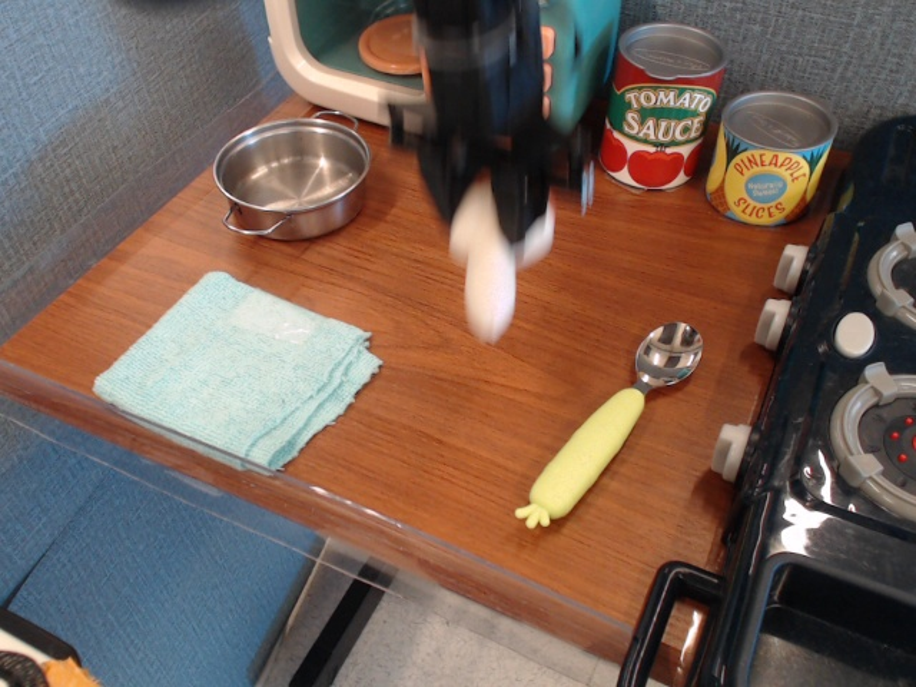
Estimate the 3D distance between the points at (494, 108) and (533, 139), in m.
0.02
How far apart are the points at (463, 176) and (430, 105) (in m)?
0.03
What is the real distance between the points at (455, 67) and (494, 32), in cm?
2.0
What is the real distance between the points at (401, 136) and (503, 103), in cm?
6.5
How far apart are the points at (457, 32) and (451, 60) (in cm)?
1.0
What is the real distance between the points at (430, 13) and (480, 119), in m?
0.05
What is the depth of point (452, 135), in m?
0.36
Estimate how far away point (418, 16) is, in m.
0.32
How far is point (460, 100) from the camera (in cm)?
34.4
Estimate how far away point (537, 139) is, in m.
0.36
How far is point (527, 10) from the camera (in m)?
0.34
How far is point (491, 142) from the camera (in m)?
0.35
